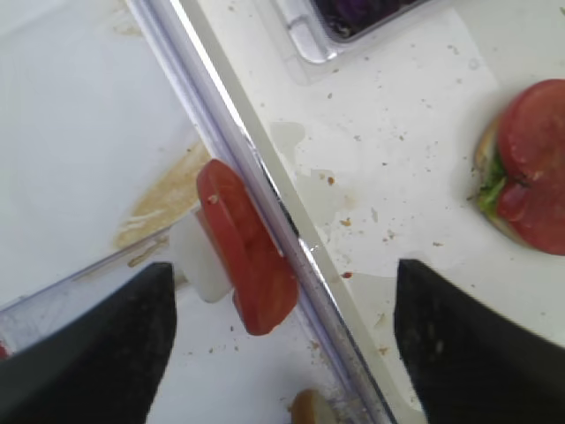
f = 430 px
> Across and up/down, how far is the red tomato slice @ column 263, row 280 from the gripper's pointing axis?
left 1.0 centimetres / down 4.4 centimetres
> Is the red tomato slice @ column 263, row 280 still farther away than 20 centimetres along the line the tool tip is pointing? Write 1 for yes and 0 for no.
0
